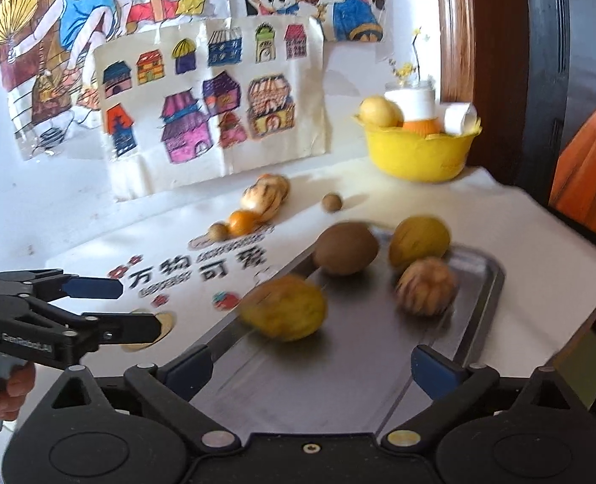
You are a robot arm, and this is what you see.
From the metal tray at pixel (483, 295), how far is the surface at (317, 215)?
24.4 centimetres

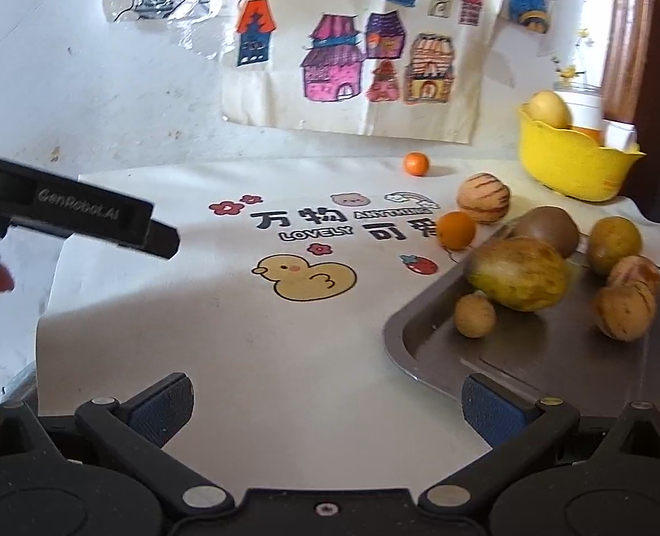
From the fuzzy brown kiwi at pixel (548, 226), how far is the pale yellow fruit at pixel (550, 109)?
23.9 centimetres

